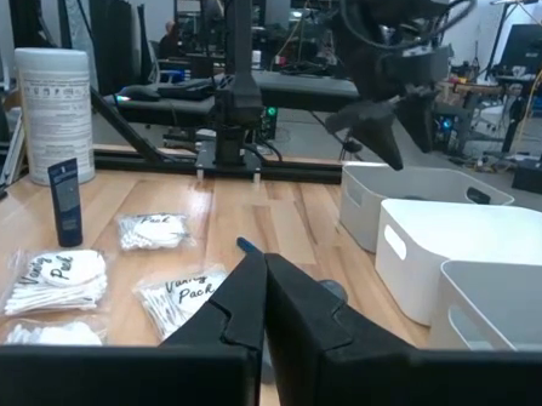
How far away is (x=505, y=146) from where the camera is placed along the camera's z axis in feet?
14.07

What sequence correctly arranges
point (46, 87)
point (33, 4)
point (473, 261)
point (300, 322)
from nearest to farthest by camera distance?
point (300, 322)
point (473, 261)
point (46, 87)
point (33, 4)

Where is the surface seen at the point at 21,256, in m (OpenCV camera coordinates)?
(-0.253, 0.054, 0.373)

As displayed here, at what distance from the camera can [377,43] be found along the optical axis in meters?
0.48

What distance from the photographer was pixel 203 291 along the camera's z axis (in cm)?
35.3

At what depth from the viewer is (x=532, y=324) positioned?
1.205ft

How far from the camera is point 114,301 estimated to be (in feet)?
1.18

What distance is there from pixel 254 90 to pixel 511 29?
14.348ft

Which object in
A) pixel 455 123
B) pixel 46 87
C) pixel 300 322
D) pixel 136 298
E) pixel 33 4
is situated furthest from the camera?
pixel 455 123

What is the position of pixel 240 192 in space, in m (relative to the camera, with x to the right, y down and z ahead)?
(-0.054, -0.019, 0.675)

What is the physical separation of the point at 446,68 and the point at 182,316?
15.31 inches

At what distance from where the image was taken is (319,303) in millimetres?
75

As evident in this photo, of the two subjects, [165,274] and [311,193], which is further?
[311,193]

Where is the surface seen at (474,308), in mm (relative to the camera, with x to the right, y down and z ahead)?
(139, 72, 283)

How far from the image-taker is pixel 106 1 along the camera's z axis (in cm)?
466.3

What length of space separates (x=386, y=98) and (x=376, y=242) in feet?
0.58

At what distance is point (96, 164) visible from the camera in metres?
0.71

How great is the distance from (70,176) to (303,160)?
0.54 meters

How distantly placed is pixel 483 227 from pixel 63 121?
1.943 ft

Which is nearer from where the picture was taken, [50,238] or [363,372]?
[363,372]

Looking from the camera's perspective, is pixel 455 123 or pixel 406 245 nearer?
pixel 406 245

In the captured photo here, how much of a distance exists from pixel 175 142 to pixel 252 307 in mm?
1004

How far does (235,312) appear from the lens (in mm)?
69
